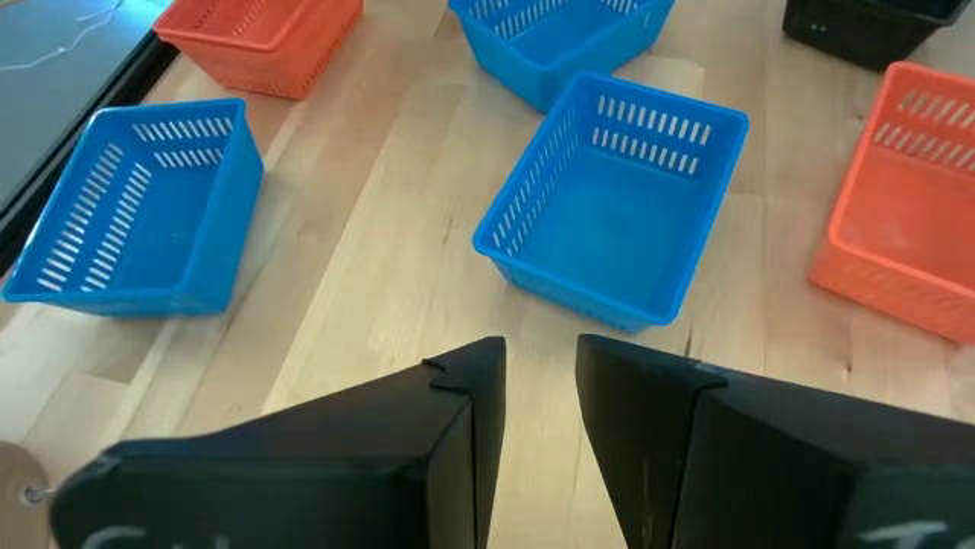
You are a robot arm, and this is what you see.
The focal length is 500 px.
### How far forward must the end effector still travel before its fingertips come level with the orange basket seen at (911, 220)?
8.9 inches.

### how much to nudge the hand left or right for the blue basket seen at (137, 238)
10.9 inches left.

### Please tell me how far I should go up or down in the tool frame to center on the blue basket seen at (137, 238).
1.7 inches down.

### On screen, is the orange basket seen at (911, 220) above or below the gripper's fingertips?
Above.

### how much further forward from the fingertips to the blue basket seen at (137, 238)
10.1 inches.

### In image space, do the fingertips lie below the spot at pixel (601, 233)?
Yes.

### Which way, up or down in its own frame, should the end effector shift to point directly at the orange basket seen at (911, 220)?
Down.

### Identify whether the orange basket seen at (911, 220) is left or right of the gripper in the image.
Right.

